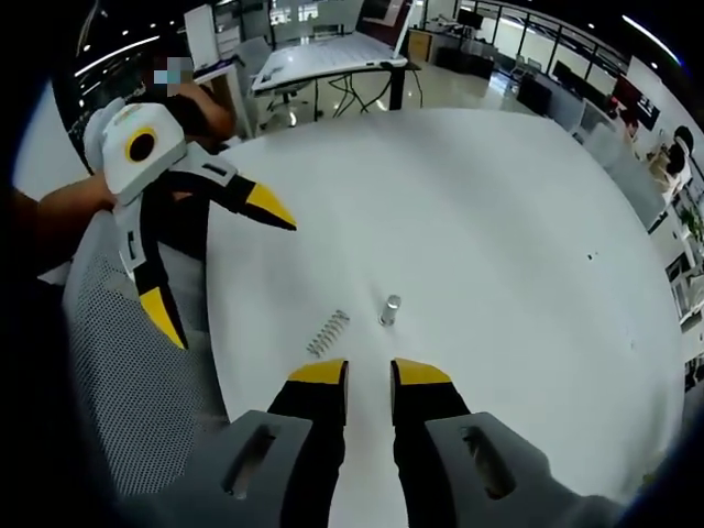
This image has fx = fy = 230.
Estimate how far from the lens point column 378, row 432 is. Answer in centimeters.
17 centimeters
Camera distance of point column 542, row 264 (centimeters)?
26 centimeters
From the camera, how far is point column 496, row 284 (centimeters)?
25 centimeters
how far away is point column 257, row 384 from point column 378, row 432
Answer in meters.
0.13 meters
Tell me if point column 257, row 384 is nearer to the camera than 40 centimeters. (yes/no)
yes
